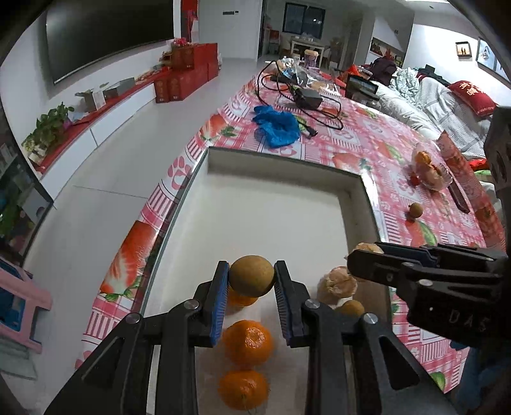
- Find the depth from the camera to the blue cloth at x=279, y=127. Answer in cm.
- 32.9 centimeters.
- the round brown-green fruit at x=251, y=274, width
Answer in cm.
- Close to 2.5 centimeters.
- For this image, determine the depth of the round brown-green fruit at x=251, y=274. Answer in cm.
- Approximately 10.1 centimeters.
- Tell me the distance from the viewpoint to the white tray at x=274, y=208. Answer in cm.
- Roughly 22.8 centimeters from the viewpoint.
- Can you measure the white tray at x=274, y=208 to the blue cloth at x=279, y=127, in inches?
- Somewhere around 7.3 inches.
